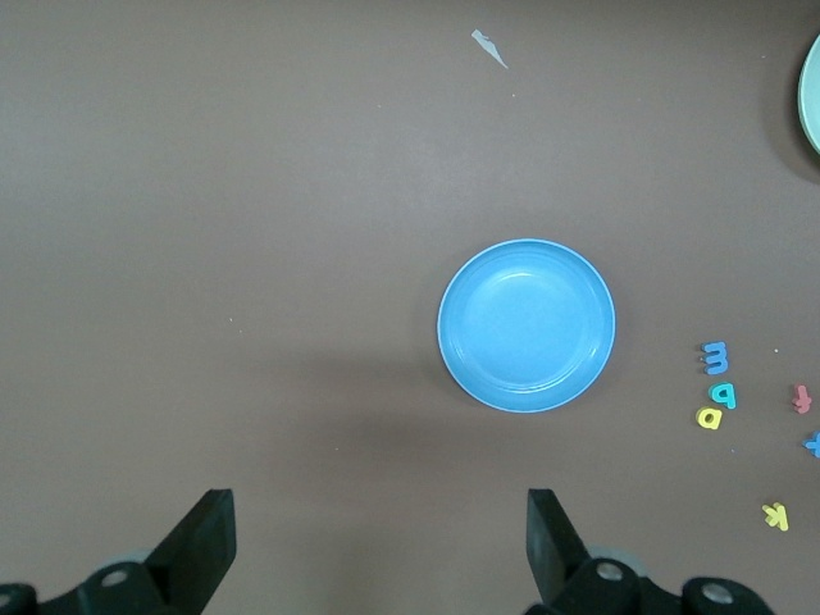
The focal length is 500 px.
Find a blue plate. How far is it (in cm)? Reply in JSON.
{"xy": [528, 310], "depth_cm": 56.7}
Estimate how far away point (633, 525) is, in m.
0.600
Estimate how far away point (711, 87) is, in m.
0.540
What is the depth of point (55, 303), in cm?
59.6
